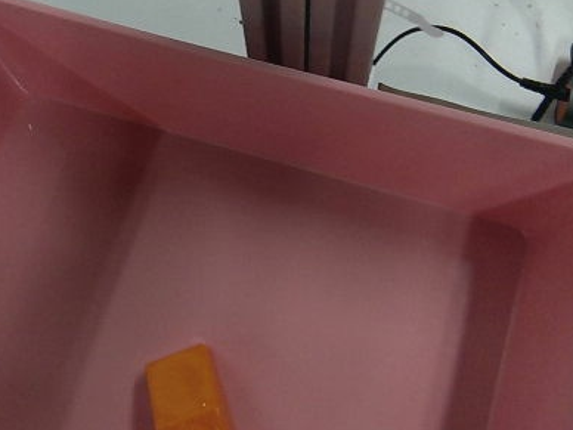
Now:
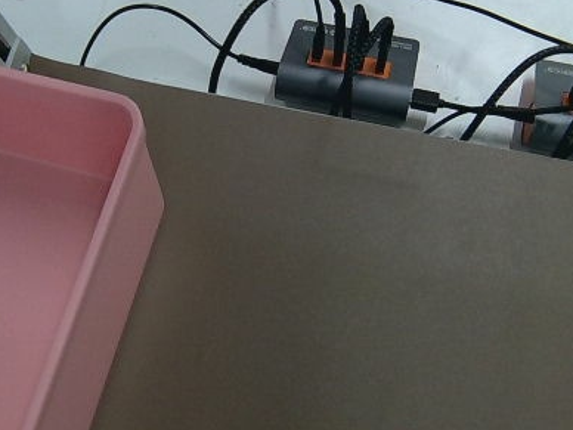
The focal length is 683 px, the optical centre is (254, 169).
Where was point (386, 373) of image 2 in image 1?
out of view
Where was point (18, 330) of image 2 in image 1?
[398, 367]
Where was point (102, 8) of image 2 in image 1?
hidden
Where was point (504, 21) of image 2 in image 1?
out of view
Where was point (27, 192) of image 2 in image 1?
[385, 225]
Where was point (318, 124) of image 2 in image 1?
out of view
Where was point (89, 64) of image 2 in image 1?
hidden
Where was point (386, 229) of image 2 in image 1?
out of view
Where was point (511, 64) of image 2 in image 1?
out of view
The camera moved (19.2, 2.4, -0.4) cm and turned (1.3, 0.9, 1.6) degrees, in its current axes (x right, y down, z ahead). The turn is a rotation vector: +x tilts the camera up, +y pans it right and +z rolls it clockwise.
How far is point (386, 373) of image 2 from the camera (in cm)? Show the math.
Match in image 1: out of view, so can't triangulate
Depth ≈ 33.4 cm
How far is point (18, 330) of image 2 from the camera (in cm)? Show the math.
Match in image 1: (398, 367)
Lens distortion: small
With the camera's turn undone = (398, 367) rotated by (-1.3, -0.9, -1.6) degrees = (393, 379)
Parallax in x = 393 - 18 = 375 px
Pixels from centre = 393 - 254 = 139 px
Depth = (focal length * move right - pixels from centre * move ahead) / parallax = (683 * 19.2 - 139 * (-0.4)) / 375 = (13113.6 - (-55.6)) / 375 = 13169.2 / 375 = 35.1 cm
